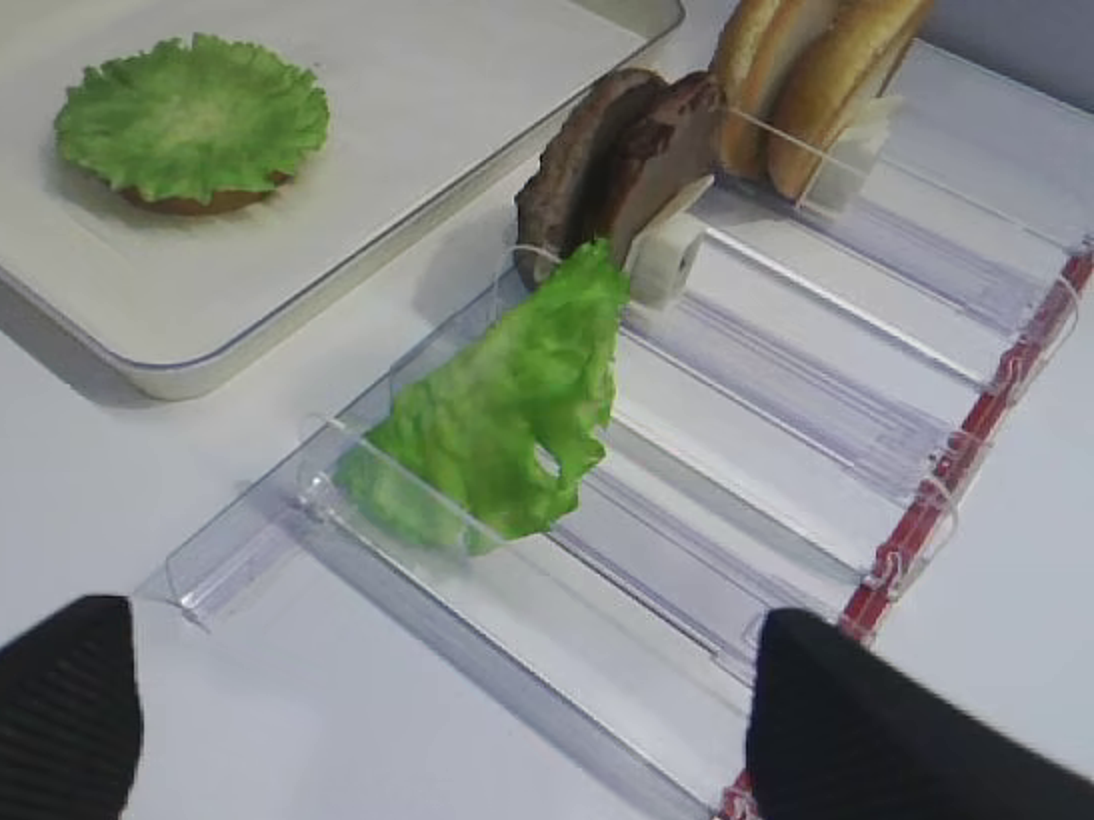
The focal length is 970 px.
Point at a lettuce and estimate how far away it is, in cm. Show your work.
Location: (181, 121)
Edge pixels: (57, 143), (325, 98)
Apparent span = √((325 − 57)² + (143 − 98)²) = 272 px
Real span ≈ 11.4 cm
Depth = focal length × real span / apparent span = 970 × 11.4 / 272 = 40.7 cm
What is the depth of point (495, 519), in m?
0.298
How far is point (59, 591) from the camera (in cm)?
31.0
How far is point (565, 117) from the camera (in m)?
0.481
